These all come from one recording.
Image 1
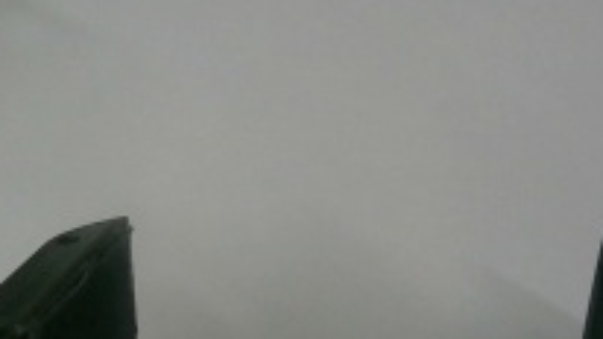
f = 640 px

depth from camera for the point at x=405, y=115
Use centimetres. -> 20.6 centimeters.
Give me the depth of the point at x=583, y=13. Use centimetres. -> 25.3 centimeters.
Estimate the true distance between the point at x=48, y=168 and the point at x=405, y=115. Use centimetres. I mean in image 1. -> 11.0 centimeters.
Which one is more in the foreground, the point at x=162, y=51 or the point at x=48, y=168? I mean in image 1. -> The point at x=48, y=168.
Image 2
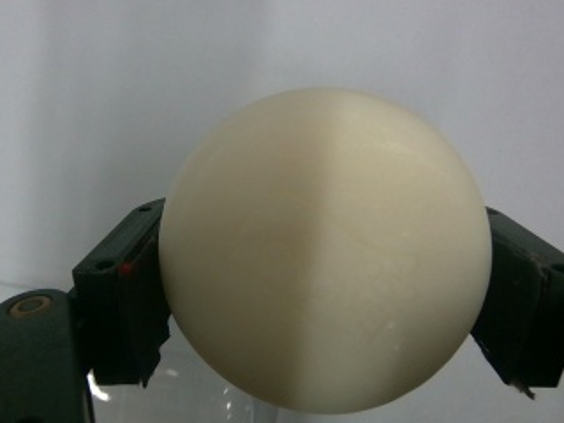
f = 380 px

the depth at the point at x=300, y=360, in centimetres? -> 6.8 centimeters.
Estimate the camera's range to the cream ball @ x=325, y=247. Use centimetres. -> 6.5 centimeters.
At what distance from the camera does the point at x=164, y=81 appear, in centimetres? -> 13.1 centimeters.
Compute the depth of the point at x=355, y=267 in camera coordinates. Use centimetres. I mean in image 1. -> 16.2 centimeters.
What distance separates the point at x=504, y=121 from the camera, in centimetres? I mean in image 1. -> 20.5 centimeters.
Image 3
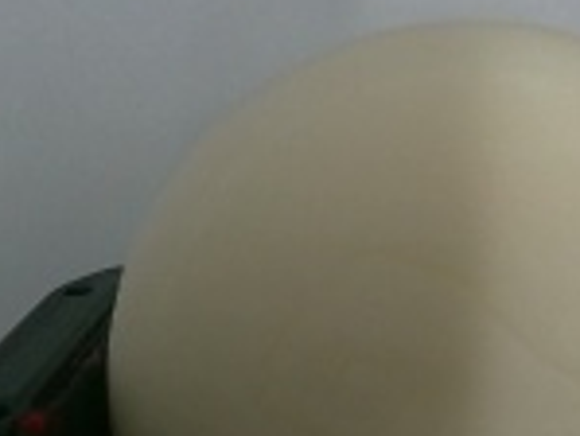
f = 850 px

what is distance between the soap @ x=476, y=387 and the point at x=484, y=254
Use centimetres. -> 1.0 centimeters.
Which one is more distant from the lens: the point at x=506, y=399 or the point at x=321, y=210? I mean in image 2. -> The point at x=506, y=399.
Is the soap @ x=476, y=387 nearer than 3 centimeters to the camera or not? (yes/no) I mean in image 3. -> No.
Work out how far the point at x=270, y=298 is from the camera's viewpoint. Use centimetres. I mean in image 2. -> 6.8 centimeters.
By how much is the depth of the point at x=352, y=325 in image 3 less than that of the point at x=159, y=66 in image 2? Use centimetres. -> 6.7 centimeters.
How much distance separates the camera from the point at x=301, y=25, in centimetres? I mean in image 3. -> 11.2 centimeters.
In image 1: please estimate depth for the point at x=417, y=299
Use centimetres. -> 15.6 centimeters.
